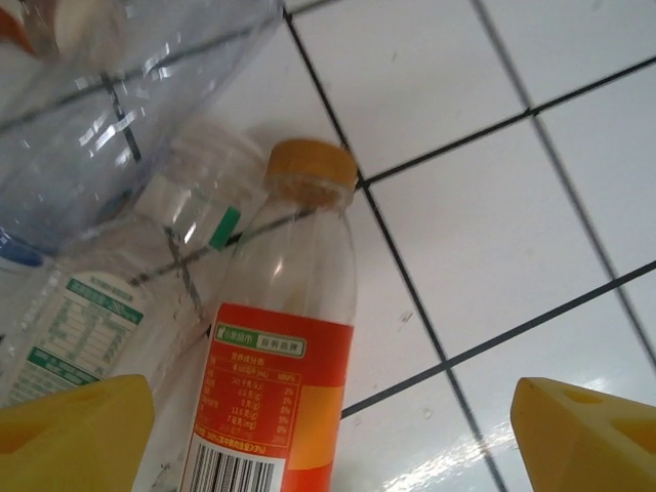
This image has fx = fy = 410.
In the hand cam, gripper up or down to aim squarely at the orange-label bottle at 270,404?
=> Needs to go down.
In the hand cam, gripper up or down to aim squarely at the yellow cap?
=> Needs to go up.
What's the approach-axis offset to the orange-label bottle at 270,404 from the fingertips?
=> 3.1 cm or so.
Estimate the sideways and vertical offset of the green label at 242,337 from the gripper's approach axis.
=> It's 3.2 cm to the left and 2.1 cm down.
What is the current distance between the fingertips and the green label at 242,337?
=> About 6.0 cm from the green label at 242,337.
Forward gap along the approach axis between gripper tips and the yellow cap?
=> The yellow cap is 9.9 cm ahead.
